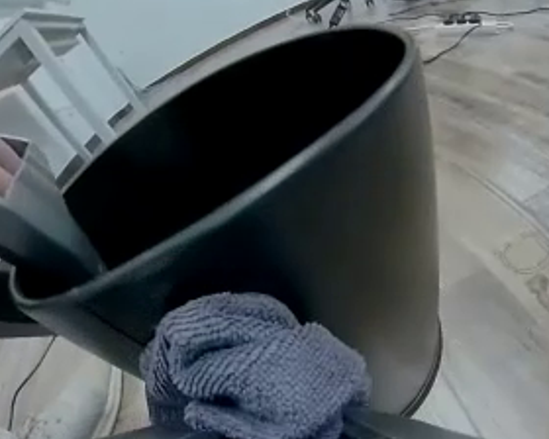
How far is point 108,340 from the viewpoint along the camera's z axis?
0.302 feet

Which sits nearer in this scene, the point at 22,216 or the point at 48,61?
the point at 22,216

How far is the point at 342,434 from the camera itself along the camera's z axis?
73 millimetres

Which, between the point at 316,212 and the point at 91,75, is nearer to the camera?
the point at 316,212

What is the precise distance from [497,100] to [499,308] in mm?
441

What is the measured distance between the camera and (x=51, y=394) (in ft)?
1.150

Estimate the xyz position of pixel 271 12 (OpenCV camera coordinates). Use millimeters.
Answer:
(-45, -2323, 3048)

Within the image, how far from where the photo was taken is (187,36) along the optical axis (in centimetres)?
299.8

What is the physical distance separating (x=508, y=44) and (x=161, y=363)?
3.349ft

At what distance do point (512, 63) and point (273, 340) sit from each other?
0.827 m

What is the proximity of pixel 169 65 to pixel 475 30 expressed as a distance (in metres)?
3.172

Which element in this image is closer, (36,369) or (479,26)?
(36,369)

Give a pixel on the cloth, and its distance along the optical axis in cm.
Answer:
[249, 371], 7.7 cm

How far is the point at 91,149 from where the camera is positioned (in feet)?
6.426

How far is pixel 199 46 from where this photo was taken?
3.081 m

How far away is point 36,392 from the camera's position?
1.195ft

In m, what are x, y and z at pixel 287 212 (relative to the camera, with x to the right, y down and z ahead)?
(0.003, -0.002, 0.082)

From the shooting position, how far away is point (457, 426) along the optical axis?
0.584ft
